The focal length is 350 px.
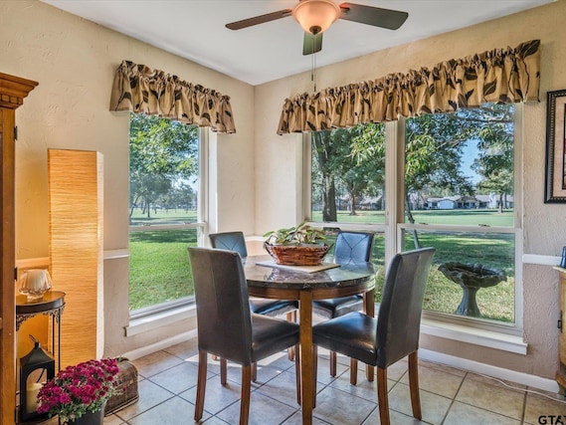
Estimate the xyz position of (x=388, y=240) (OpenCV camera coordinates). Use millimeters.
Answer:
(950, 251, 3170)

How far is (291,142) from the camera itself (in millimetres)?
3693

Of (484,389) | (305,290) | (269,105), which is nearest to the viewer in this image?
(305,290)

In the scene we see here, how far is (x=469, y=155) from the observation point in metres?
2.83

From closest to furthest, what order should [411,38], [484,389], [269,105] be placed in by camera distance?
[484,389], [411,38], [269,105]

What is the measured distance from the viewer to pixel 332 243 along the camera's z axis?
350 centimetres

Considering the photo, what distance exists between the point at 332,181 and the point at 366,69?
1.09 meters

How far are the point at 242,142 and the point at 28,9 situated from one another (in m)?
2.11

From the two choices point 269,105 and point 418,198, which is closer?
point 418,198

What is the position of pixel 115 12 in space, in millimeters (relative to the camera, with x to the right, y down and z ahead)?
(-1173, -1403, 2390)

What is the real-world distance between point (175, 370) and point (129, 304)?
68 centimetres

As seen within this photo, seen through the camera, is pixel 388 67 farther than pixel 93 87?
Yes

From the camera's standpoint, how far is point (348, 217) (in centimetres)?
344

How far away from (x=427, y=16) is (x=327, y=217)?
1.90 metres

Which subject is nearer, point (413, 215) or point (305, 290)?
point (305, 290)

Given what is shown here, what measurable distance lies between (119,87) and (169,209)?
3.67 feet

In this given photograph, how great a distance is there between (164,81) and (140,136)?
0.51 m

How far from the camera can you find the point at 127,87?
2.63 metres

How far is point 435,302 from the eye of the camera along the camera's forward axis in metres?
2.99

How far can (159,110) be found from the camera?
2845mm

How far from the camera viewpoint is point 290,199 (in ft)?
12.2

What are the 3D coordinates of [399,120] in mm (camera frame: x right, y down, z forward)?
(1027, -811, 3108)

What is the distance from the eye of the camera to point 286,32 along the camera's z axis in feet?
8.96
